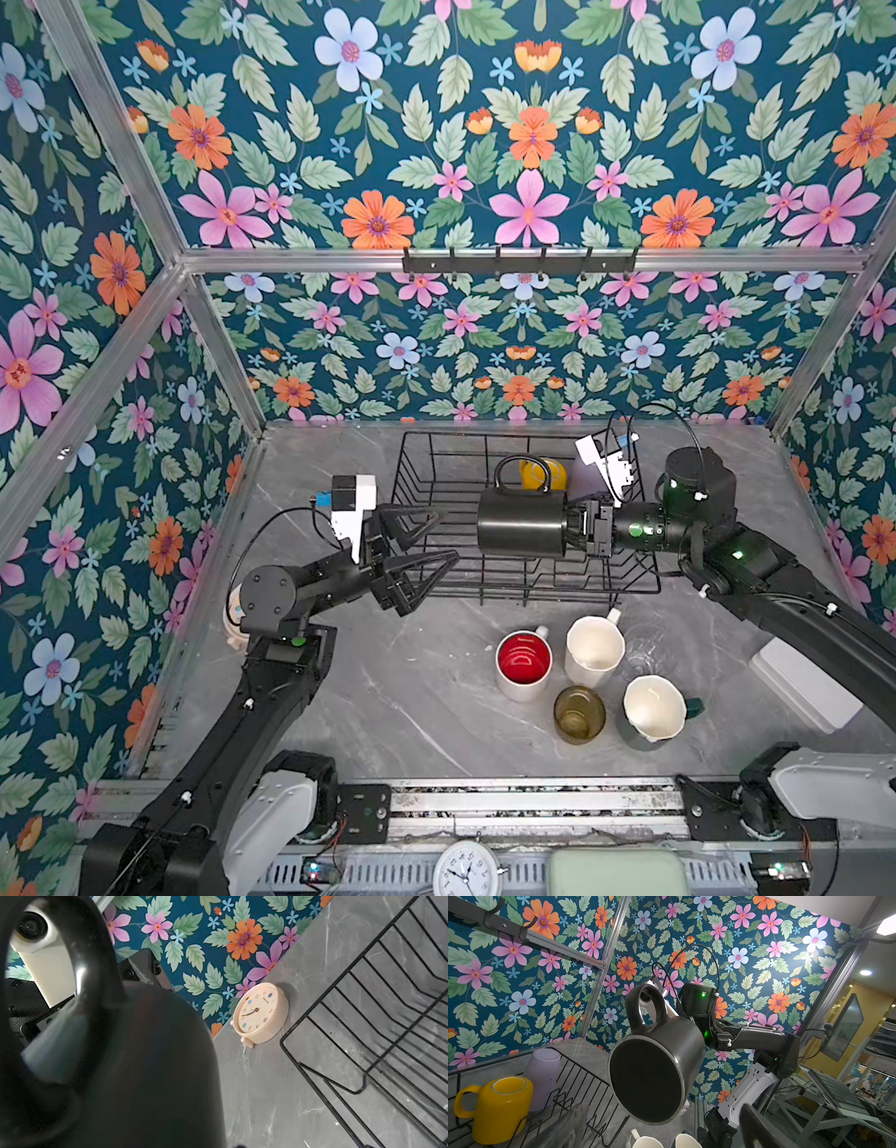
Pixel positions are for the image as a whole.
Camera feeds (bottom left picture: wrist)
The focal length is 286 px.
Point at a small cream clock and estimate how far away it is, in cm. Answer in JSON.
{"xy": [260, 1013], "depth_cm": 60.1}
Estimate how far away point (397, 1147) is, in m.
0.34
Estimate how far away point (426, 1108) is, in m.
0.34
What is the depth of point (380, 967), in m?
0.49
